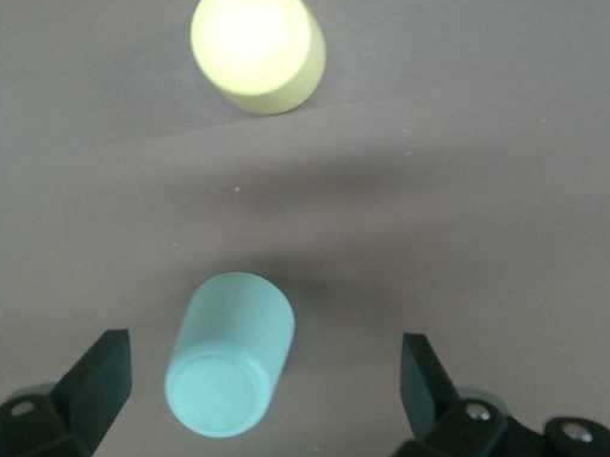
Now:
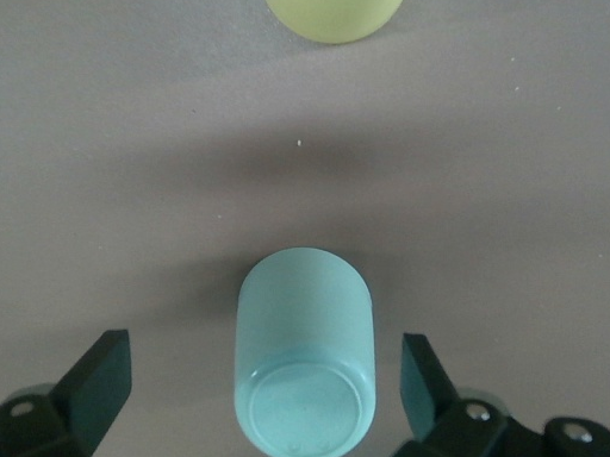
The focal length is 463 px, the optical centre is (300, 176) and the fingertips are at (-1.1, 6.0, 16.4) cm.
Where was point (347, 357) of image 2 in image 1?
[251, 357]
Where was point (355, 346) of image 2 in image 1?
[261, 349]
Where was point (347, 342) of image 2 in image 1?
[254, 345]
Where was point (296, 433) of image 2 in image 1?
[209, 413]
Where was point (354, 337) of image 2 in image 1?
[262, 342]
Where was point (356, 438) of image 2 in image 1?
[254, 419]
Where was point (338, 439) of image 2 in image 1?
[239, 418]
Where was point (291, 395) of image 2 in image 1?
[206, 383]
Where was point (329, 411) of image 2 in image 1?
[234, 397]
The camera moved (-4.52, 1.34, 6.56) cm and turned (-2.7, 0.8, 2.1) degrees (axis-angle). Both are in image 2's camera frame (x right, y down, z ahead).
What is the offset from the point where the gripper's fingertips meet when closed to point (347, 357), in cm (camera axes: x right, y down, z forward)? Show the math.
Same point in image 1: (251, 357)
Lens distortion: small
Corrected for the turn = (251, 357) rotated by (2.7, -0.8, -2.1) degrees = (252, 334)
Parallax in x = 252 − 347 = -95 px
Pixels from centre = 252 − 300 = -48 px
Depth = (focal length × move right − pixels from centre × move ahead) / parallax = (463 × (-4.52) − (-48) × 6.56) / (-95) = (-2092.76 − (-314.88)) / (-95) = -1777.88 / (-95) = 18.7 cm
Right of the camera = (x − centre x) × depth / focal length = (347 − 300) × 18.7 / 463 = 1.9 cm
Down from the camera = (y − centre y) × depth / focal length = (357 − 176) × 18.7 / 463 = 7.3 cm
Offset = (right, down, depth) − fingertips = (1.9, 7.3, 18.7) − (-1.1, 6.0, 16.4) = (3.0, 1.3, 2.3) cm
Between the fingers? no
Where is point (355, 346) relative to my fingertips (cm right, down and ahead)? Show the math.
Same point in image 1: (261, 349)
Lens distortion: small
Corrected for the turn = (261, 349) rotated by (2.7, -0.8, -2.1) degrees = (261, 326)
Parallax in x = 261 − 355 = -94 px
Pixels from centre = 261 − 300 = -39 px
Depth = (focal length × move right − pixels from centre × move ahead) / parallax = (463 × (-4.52) − (-39) × 6.56) / (-94) = (-2092.76 − (-255.84)) / (-94) = -1836.92 / (-94) = 19.5 cm
Right of the camera = (x − centre x) × depth / focal length = (355 − 300) × 19.5 / 463 = 2.3 cm
Down from the camera = (y − centre y) × depth / focal length = (346 − 176) × 19.5 / 463 = 7.2 cm
Offset = (right, down, depth) − fingertips = (2.3, 7.2, 19.5) − (-1.1, 6.0, 16.4) = (3.4, 1.2, 3.1) cm
Between the fingers? no
